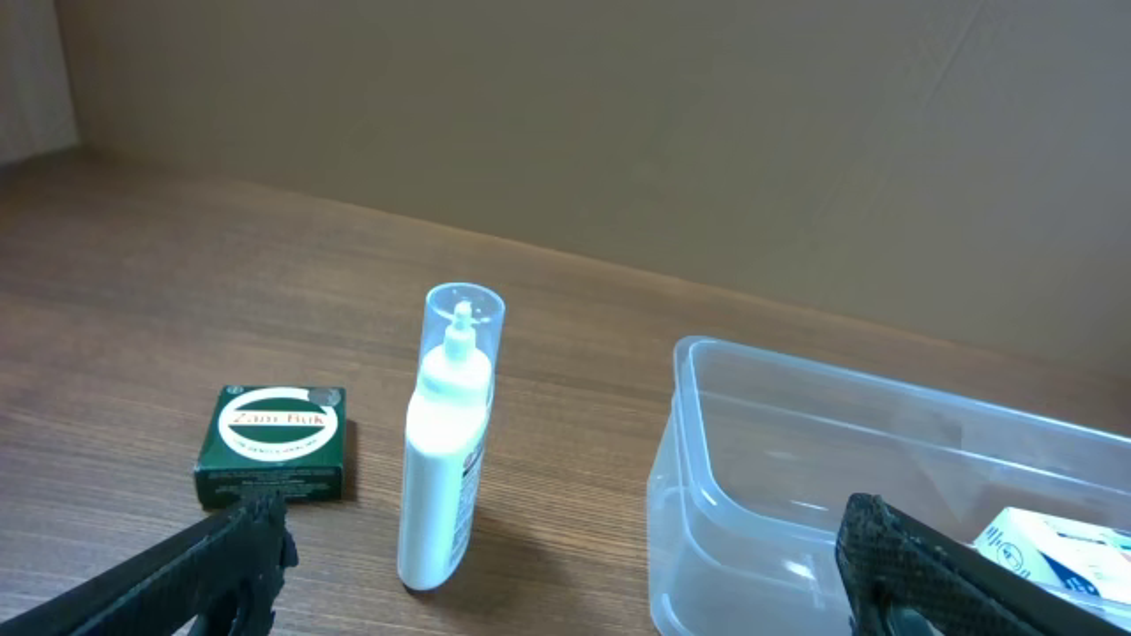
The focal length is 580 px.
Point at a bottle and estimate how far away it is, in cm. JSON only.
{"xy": [449, 405], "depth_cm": 21.2}
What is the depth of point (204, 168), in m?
0.596
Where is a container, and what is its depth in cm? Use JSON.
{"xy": [796, 431], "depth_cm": 32.9}
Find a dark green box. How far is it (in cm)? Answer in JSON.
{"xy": [273, 451], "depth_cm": 27.5}
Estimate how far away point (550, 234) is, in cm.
60.6
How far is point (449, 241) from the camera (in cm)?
58.1
